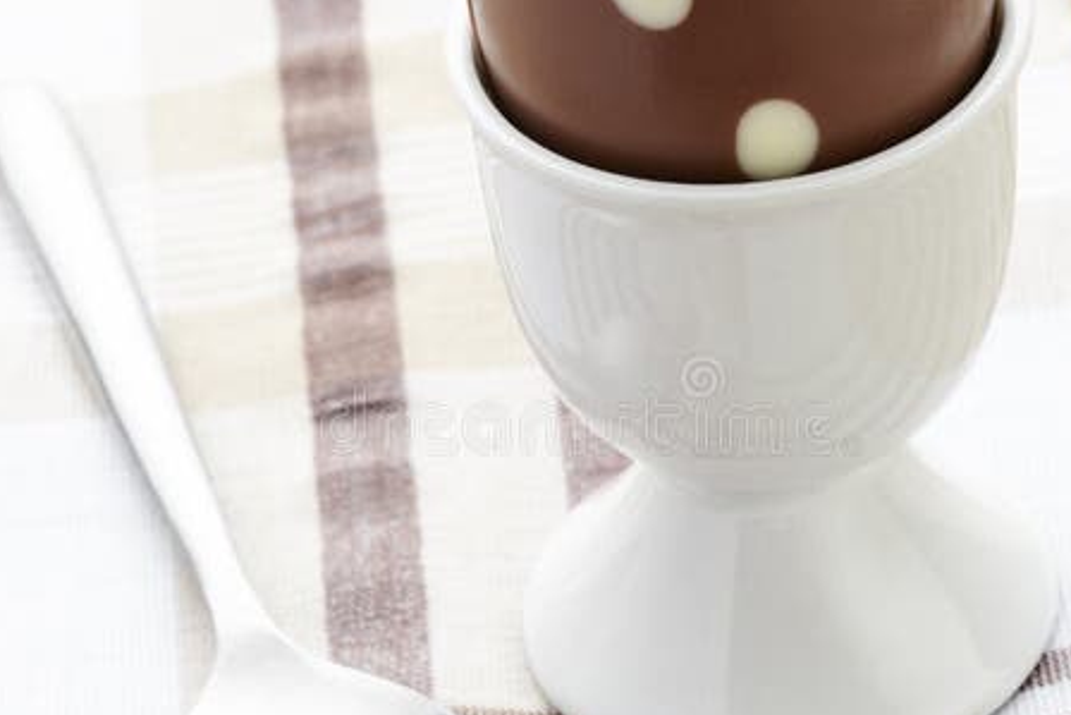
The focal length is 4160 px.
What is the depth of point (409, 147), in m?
0.46
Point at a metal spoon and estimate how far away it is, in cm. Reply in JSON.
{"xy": [264, 694], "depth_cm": 38.3}
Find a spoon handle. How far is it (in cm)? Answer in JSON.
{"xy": [113, 328], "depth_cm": 43.1}
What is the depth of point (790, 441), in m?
0.36
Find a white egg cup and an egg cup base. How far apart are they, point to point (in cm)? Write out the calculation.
White egg cup: pixel (775, 448), depth: about 36.2 cm
Egg cup base: pixel (785, 622), depth: about 37.8 cm
Gap in the image plane: about 1.6 cm
Depth gap = 37.8 - 36.2 = 1.6 cm
Distance = sqrt(gap in the image plane^2 + depth gap^2) = sqrt(1.6^2 + 1.6^2) = 2.3 cm
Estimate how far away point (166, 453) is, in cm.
41.7
